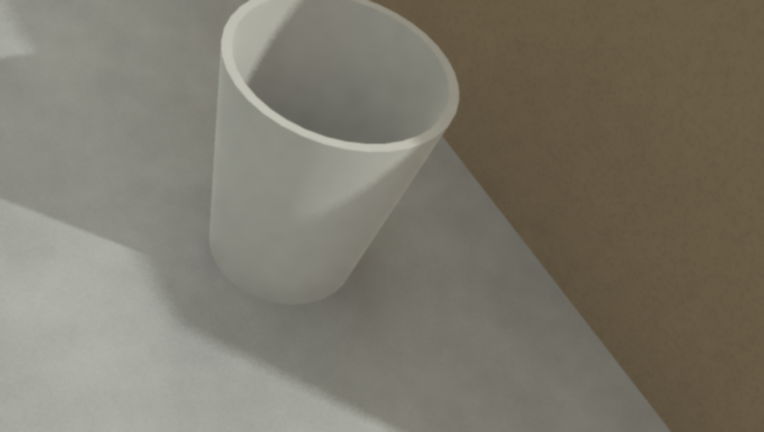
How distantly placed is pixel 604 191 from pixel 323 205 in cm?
10.8

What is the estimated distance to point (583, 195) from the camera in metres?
0.378

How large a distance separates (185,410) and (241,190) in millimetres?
67

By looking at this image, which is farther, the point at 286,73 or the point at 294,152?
the point at 286,73

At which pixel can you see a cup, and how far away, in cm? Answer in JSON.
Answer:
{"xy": [301, 178], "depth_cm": 30.4}

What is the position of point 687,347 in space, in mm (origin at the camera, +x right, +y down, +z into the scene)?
(99, 43, 353)

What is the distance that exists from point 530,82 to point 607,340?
96 millimetres

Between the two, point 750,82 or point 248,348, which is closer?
point 750,82

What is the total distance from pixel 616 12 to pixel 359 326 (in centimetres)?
13.1

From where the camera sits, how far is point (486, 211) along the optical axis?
41.6 cm

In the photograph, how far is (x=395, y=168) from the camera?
0.306 m

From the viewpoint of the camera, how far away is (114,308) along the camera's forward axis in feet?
1.104

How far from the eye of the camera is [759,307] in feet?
1.069

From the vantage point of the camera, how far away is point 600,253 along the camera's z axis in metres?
0.377

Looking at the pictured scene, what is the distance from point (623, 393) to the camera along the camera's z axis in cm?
37.3

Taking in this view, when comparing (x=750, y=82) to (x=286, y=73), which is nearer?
(x=750, y=82)

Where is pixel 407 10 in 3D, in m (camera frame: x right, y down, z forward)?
(0.010, -0.083, 0.439)

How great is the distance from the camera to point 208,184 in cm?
38.3
